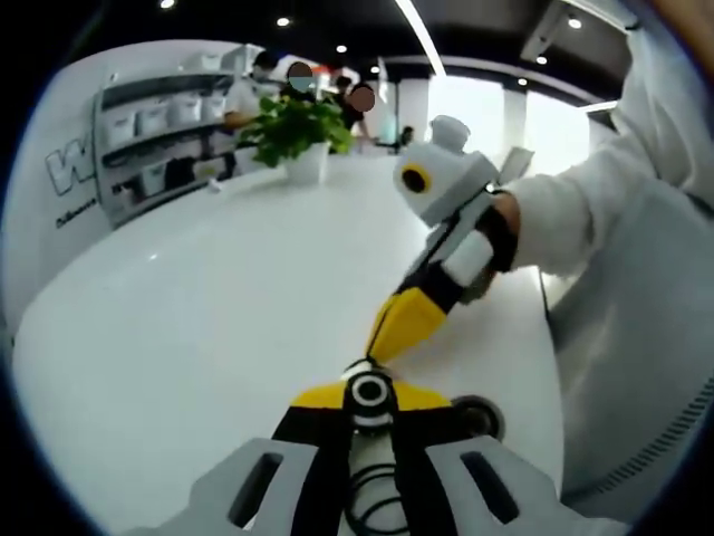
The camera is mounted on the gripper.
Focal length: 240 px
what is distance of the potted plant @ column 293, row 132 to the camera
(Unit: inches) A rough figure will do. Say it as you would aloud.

Twenty-three inches

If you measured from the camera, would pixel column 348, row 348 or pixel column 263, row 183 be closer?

Pixel column 348, row 348

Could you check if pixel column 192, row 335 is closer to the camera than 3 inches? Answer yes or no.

No

